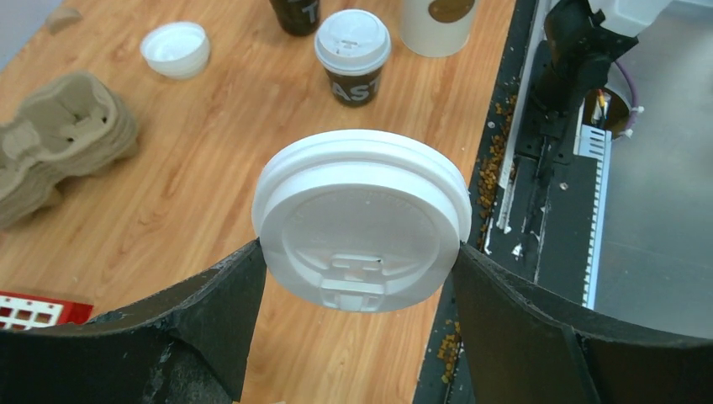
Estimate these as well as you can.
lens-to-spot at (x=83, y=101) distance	0.445 meters
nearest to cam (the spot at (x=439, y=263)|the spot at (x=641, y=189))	The spot at (x=439, y=263)
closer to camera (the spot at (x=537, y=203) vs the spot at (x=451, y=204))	The spot at (x=451, y=204)
